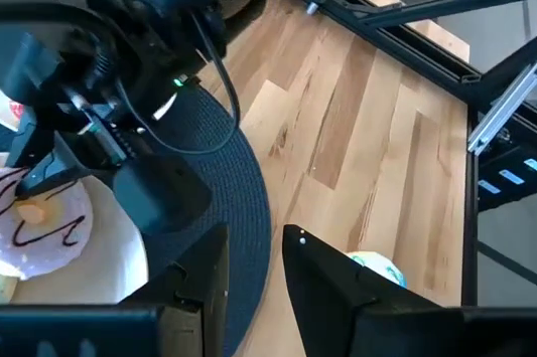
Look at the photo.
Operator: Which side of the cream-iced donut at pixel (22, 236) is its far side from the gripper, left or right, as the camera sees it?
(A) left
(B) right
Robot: (A)
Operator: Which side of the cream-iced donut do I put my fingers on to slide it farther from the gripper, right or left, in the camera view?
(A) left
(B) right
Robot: (B)
